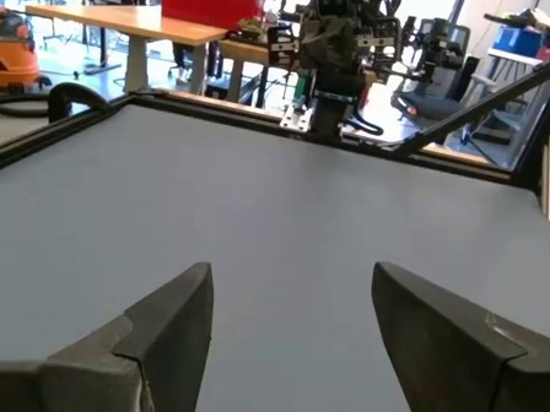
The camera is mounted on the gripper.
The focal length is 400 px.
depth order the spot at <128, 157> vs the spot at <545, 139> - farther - The spot at <545, 139>.
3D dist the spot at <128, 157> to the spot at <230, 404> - 0.354 meters.
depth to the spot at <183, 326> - 0.076 meters.
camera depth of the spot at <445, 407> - 0.074 meters.
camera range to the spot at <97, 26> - 1.501 meters.
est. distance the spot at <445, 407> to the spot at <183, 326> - 0.051 meters.
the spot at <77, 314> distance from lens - 0.249 meters.
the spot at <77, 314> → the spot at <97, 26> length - 1.567 meters.
